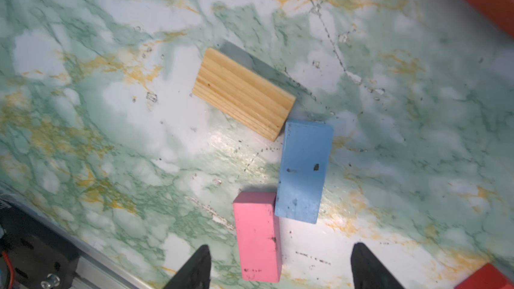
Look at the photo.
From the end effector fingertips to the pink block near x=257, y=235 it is 5.0 cm.
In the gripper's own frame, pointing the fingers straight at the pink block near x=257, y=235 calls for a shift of 1.3 cm to the left and 3.1 cm down.
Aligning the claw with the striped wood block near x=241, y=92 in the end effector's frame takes 2.2 cm to the left and 5.8 cm up.
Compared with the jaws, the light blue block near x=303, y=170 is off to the right.
